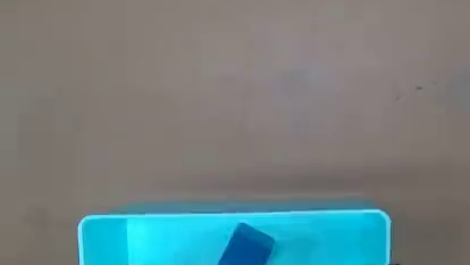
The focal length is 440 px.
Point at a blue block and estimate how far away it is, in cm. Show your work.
Location: (246, 254)
Endpoints: (227, 244), (264, 263)
Size in pixels = √((264 − 227)² + (263 − 244)²) = 42 px
True size ≈ 4.8 cm
Distance = focal length × true size ÷ size in pixels = 440 × 4.8 ÷ 42 = 50.3 cm
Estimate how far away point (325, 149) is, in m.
0.539
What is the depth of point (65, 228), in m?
0.550
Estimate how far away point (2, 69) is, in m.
0.537
